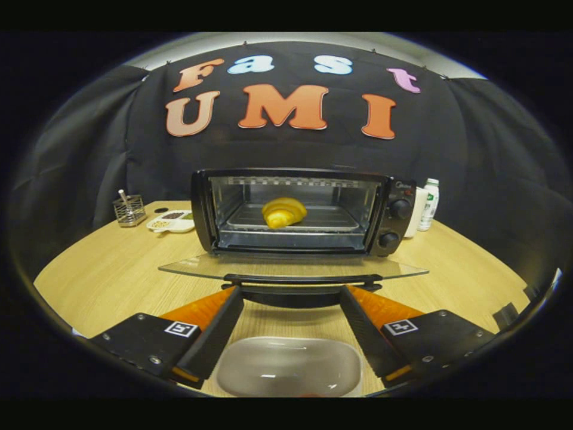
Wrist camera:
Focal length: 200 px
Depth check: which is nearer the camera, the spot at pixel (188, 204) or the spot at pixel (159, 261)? the spot at pixel (159, 261)
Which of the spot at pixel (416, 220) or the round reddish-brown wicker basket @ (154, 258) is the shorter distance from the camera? no round reddish-brown wicker basket in this image
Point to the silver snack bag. can't see any silver snack bag
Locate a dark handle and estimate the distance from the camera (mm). (292, 298), 139 mm
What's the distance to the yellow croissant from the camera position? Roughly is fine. 326 mm
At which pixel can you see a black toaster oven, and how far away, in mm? (394, 215), 281 mm
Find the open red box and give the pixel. open red box not visible
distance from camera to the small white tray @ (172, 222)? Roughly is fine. 487 mm
